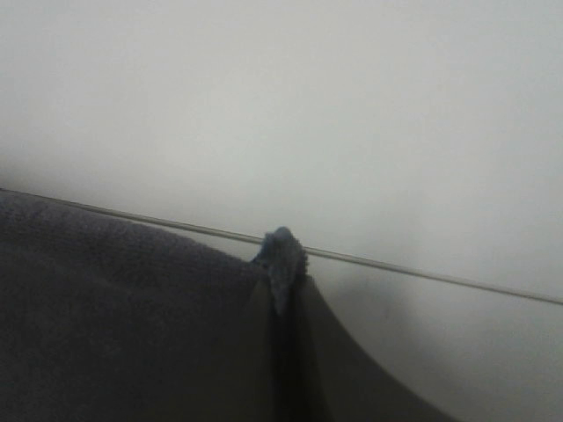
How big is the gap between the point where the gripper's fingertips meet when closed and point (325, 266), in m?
0.099

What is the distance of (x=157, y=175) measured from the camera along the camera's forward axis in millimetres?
275

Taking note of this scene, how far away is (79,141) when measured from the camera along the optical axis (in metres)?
0.299

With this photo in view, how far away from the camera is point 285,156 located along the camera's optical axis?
259 mm

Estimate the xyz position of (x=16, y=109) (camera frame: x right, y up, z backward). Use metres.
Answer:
(-0.190, 0.062, -0.318)

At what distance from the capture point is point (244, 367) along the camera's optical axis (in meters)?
0.075

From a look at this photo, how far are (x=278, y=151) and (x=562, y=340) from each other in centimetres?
16.6

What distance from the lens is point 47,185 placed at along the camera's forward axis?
0.946ft

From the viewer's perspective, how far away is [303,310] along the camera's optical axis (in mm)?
97

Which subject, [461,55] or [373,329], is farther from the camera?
[461,55]

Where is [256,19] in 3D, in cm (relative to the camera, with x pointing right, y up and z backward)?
(-1.8, 12.8, -32.2)

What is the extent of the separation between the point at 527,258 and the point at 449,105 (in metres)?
0.098

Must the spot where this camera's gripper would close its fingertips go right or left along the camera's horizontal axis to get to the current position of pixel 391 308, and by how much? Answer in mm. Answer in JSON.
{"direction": "right", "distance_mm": 49}

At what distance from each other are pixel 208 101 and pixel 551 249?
0.705 feet

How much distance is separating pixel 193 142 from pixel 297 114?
0.069 m

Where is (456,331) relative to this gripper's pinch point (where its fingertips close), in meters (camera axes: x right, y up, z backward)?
(0.074, -0.026, -0.068)

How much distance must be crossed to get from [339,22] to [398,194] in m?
0.145

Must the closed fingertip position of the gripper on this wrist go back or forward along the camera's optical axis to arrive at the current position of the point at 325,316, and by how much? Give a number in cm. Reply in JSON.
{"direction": "back", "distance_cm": 2.5}

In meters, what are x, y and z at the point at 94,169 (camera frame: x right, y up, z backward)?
(-0.122, 0.017, -0.288)

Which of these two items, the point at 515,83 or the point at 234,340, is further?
the point at 515,83

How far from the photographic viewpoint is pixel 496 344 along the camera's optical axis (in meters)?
0.182

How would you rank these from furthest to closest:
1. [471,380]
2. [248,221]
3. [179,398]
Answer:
[248,221], [471,380], [179,398]

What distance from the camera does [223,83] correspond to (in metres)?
0.303

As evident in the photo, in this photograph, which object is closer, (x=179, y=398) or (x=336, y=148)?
(x=179, y=398)

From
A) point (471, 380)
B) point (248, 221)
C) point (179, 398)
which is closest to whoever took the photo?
point (179, 398)

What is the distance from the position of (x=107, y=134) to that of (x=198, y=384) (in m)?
0.260

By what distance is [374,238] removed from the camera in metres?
0.218
